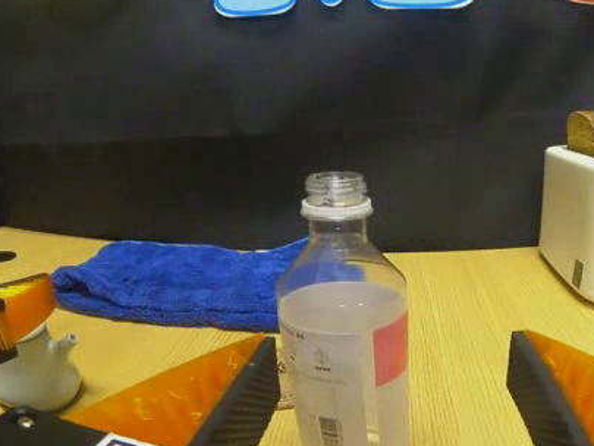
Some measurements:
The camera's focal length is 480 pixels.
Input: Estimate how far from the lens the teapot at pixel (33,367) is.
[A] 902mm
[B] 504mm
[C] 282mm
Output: C
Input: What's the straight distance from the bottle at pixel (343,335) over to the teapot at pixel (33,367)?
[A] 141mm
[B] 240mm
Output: B
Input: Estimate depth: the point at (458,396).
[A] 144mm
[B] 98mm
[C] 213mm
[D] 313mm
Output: D
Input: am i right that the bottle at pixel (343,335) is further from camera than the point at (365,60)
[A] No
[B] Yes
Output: A
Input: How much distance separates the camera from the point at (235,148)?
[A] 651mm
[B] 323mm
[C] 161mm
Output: A
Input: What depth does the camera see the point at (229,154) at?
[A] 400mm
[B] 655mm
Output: B
